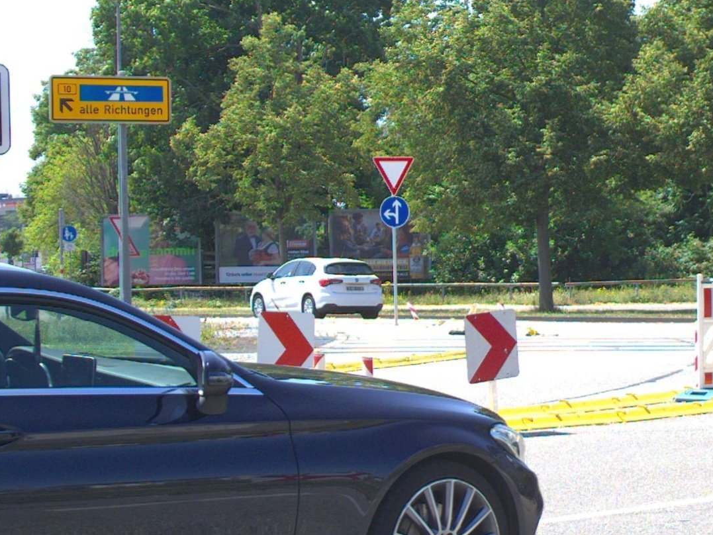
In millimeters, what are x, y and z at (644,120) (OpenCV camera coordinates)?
(7193, -3650, 56503)

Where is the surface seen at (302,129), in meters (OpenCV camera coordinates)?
(-1.59, -4.02, 66.65)

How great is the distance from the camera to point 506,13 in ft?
218

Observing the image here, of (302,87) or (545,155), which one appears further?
(302,87)

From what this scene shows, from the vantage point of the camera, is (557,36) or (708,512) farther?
(557,36)

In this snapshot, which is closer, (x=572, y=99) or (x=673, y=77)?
(x=673, y=77)

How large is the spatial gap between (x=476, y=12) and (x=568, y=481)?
4996 centimetres

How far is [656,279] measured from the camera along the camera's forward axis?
72.8 meters

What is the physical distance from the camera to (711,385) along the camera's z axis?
2143cm

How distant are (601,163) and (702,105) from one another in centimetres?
528

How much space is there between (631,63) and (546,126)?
147 inches

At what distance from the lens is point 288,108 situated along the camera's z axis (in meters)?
67.5

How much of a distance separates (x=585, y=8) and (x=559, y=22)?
521 centimetres

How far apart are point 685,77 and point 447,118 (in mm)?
8426

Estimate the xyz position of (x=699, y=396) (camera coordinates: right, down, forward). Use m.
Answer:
(2.93, 1.10, 19.27)

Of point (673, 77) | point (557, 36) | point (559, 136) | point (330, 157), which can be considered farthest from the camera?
point (330, 157)

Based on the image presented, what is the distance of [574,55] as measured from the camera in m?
63.1

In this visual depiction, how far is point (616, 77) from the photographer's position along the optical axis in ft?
210

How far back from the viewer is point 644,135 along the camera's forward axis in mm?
58781

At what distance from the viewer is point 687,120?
54838 mm

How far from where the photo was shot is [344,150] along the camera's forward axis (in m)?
66.4

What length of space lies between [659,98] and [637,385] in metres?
35.2

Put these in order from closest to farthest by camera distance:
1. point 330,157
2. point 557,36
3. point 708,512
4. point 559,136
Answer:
point 708,512
point 559,136
point 557,36
point 330,157
